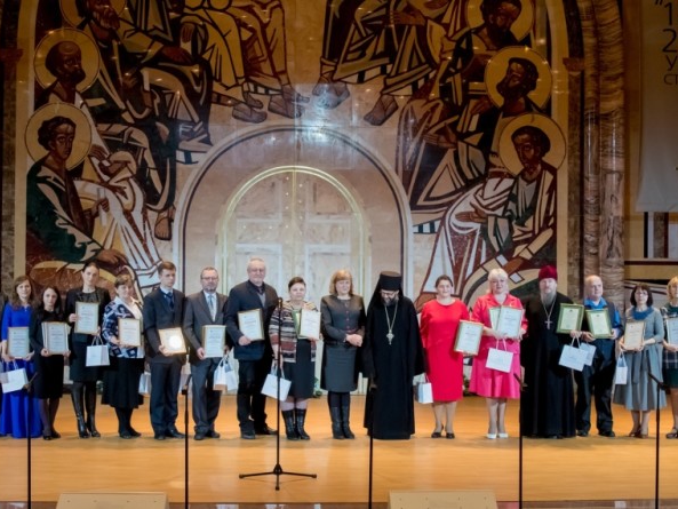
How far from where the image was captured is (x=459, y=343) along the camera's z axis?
399 inches

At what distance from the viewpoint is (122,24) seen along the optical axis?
45.0ft

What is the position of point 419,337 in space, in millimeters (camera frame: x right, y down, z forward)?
(729, 760, 10279)

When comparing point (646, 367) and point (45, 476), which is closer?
point (45, 476)

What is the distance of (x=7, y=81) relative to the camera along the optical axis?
13629 millimetres

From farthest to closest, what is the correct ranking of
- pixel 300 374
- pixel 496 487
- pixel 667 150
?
pixel 667 150 > pixel 300 374 > pixel 496 487

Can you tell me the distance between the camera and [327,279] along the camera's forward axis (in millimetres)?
13972

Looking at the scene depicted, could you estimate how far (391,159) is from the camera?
13877 mm

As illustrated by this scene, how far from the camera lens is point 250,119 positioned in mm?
13797

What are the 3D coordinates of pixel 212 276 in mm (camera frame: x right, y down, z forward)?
(-1131, 194, 10126)

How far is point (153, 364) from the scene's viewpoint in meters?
10.2

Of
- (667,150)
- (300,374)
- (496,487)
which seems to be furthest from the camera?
(667,150)

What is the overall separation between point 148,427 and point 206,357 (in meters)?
1.65

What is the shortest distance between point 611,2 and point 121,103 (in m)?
6.07

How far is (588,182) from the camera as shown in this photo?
13710 millimetres

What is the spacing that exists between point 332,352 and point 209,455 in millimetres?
1514

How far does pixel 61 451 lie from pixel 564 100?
24.7 feet

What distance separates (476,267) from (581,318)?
3.62 meters

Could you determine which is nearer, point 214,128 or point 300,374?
point 300,374

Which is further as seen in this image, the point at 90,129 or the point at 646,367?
the point at 90,129

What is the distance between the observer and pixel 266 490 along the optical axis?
26.2ft

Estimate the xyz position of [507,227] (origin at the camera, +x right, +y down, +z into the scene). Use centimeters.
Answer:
(206, -34, 1382)

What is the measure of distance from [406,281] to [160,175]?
324 cm
